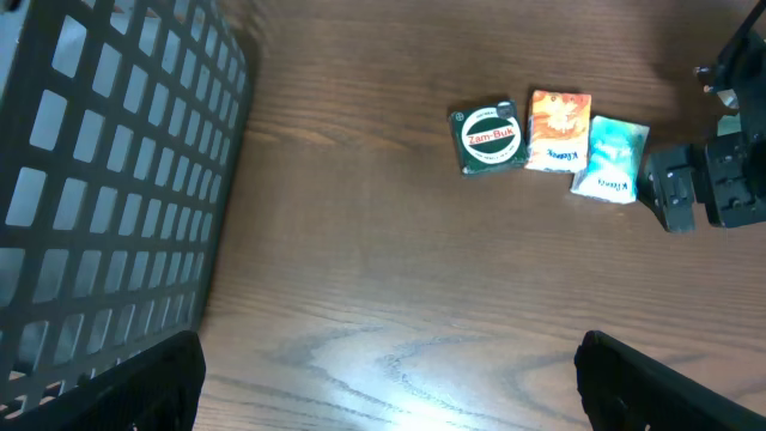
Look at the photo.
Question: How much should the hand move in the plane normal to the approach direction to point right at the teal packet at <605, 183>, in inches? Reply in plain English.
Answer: The sideways and vertical offset from the gripper's axis to the teal packet at <605, 183> is 8.0in right and 2.3in down.

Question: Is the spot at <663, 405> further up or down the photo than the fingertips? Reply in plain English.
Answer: The spot at <663, 405> is further down in the photo.

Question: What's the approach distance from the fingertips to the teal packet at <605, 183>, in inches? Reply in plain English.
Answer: Depth-wise, along the approach, the teal packet at <605, 183> lies in front of the fingers by 10.5in.

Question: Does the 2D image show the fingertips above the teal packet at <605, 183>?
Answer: No.

